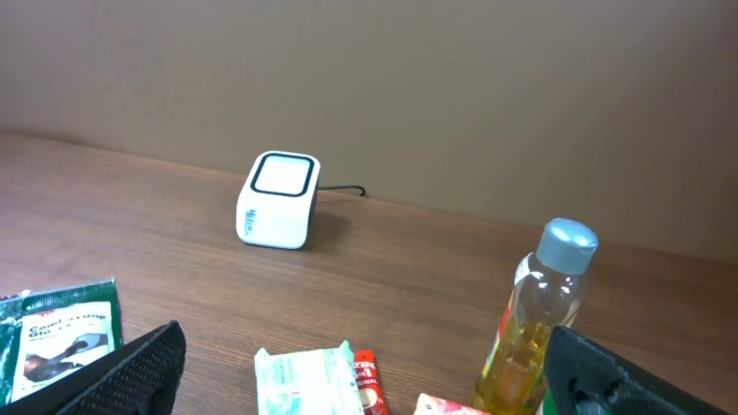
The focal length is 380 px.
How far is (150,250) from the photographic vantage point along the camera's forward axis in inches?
17.08

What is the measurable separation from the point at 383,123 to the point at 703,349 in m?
0.478

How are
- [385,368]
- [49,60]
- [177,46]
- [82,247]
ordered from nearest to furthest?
[385,368]
[82,247]
[177,46]
[49,60]

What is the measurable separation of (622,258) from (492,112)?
29.0cm

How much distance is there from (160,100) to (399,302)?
0.547 metres

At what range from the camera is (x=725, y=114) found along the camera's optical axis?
501mm

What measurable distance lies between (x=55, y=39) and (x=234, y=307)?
0.623 m

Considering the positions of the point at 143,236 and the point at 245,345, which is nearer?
the point at 245,345

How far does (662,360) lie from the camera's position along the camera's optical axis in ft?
1.211

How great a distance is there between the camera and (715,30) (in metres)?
0.467

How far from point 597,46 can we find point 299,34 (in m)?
0.419

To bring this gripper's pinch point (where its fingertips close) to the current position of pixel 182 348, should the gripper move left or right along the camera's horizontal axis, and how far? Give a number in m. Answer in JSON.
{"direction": "left", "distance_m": 0.047}

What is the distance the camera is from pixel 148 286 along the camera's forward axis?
378 mm

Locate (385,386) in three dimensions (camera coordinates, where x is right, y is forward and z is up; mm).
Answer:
(17, 304, -147)

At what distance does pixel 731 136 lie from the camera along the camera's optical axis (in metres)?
0.510

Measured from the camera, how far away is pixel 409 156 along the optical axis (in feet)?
1.991

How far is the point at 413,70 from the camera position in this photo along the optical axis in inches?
21.77

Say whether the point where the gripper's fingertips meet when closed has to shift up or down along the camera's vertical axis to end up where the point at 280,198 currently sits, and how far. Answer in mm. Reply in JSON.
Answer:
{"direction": "up", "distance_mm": 44}

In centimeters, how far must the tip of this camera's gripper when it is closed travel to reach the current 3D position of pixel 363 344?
26.5

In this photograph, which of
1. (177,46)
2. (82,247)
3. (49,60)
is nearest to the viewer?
(82,247)

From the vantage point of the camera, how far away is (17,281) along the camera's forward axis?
36.4 cm

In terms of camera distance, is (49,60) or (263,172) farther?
(49,60)

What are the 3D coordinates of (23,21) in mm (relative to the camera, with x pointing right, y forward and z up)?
(-585, 636, 317)

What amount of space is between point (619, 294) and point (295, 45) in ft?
1.856

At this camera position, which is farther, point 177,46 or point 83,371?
point 177,46

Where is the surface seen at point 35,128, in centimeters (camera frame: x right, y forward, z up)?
(-64.6, 72.4, 15.2)

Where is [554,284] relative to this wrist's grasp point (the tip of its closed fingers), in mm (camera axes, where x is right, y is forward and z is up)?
(120, 141, -14)
